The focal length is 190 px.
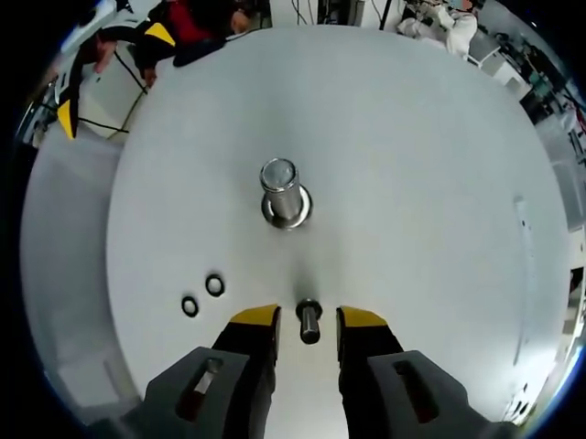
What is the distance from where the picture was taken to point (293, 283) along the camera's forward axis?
0.141 metres

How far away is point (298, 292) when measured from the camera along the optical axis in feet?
0.456

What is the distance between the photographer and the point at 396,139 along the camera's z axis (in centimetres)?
16.8

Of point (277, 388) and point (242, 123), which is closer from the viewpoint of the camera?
point (277, 388)

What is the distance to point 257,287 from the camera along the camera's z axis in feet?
0.461

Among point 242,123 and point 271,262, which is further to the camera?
point 242,123

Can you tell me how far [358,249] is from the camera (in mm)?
145

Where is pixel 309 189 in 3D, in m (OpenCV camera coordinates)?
(0.008, -0.028, 0.157)

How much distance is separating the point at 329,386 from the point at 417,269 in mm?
124

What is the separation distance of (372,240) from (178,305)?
175 mm

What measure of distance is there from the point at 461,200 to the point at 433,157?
0.055 m

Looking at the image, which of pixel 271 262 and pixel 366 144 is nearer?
pixel 271 262

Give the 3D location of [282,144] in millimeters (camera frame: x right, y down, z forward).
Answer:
(-16, -72, 168)

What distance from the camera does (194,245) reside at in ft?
0.489

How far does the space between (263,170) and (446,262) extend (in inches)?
6.73

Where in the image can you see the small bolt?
(309, 320)

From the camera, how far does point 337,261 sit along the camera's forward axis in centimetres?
14.3

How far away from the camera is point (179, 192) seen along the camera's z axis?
161 millimetres
